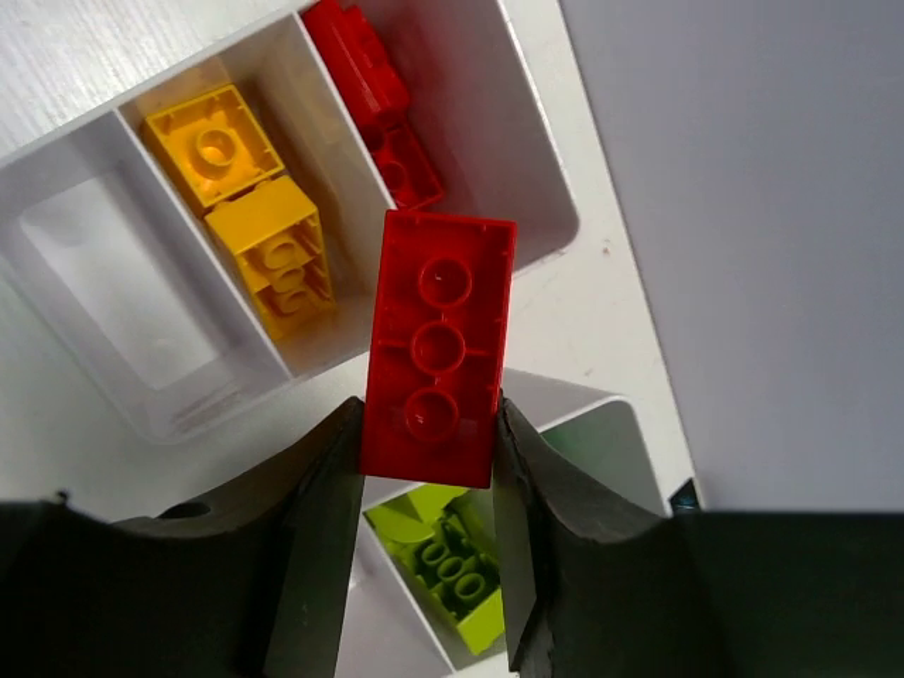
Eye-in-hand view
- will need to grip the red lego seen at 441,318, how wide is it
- ~1.2 inches
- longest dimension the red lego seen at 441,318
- ~2.5 inches
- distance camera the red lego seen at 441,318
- ~5.3 inches
